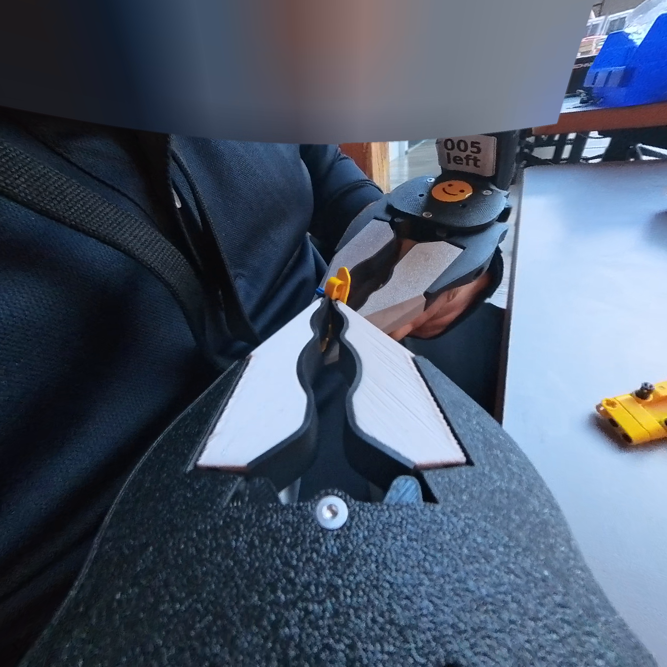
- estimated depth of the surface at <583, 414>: 15.9 cm
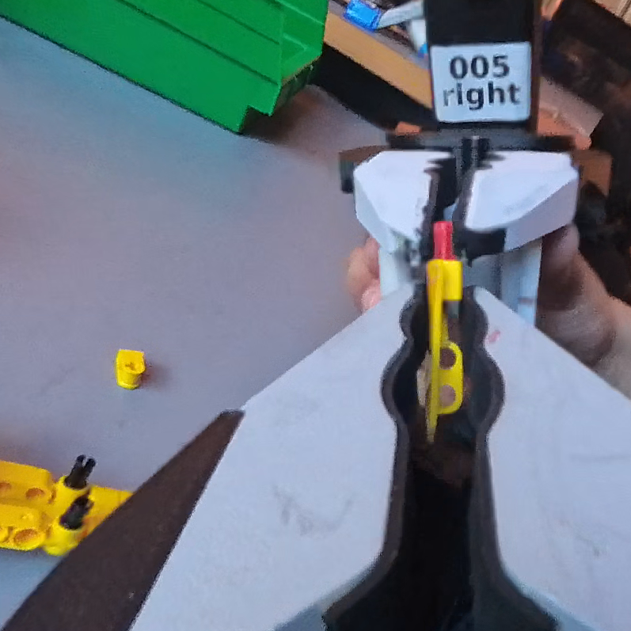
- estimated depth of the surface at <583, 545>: 6.8 cm
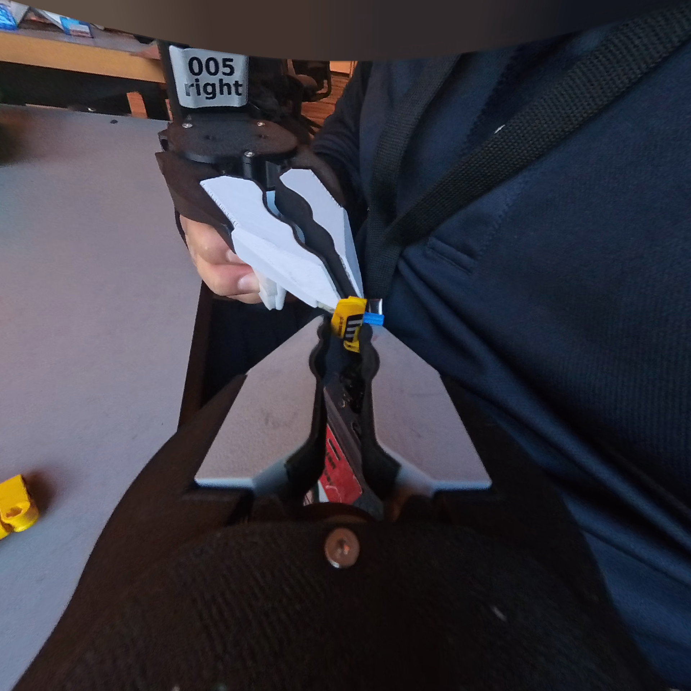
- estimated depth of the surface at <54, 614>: 9.9 cm
